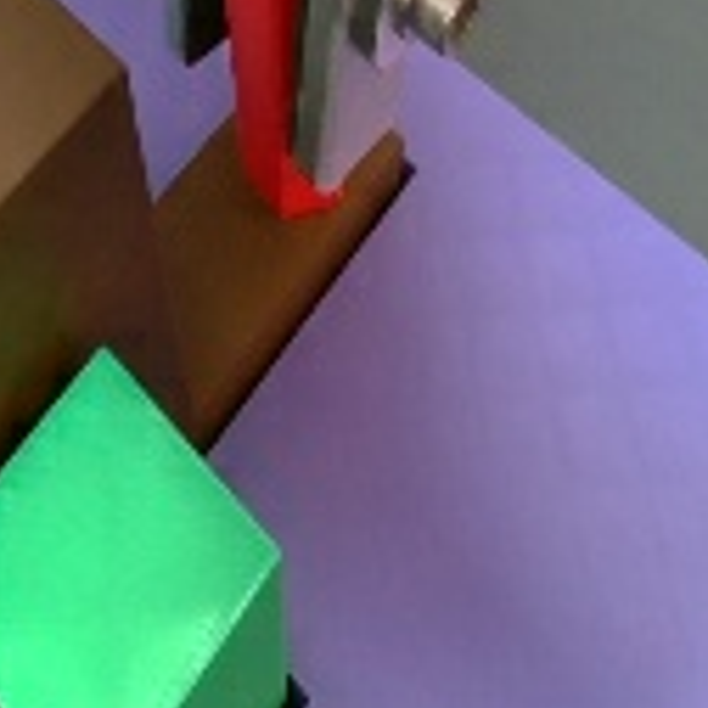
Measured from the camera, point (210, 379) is 0.16 m away.
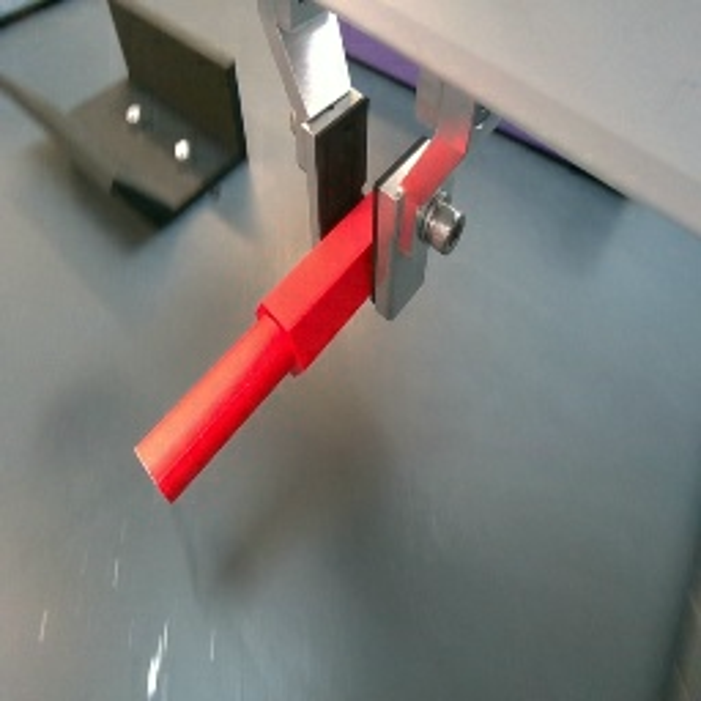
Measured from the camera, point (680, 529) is 0.17 m away.
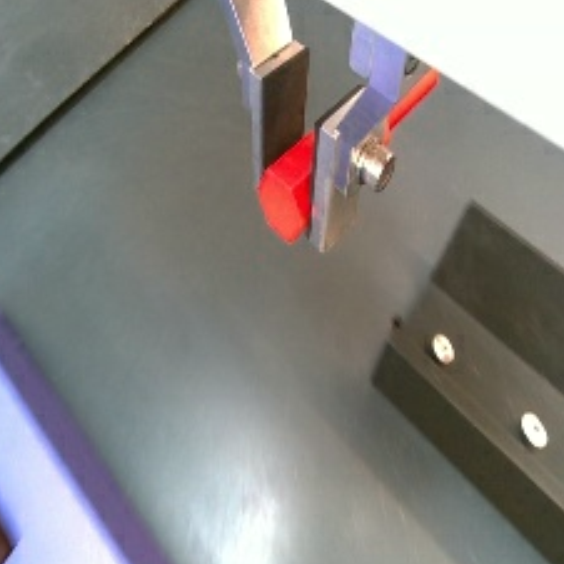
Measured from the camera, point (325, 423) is 0.21 m away.
